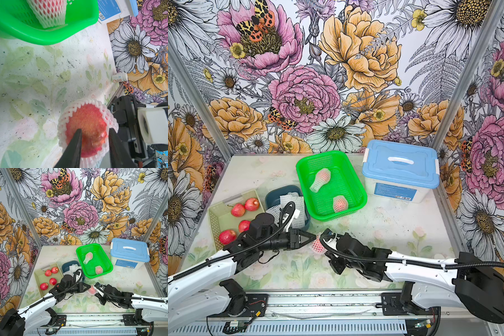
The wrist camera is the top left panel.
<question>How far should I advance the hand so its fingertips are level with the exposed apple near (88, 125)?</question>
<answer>1.0 cm</answer>
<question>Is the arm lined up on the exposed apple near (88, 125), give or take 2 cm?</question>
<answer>yes</answer>
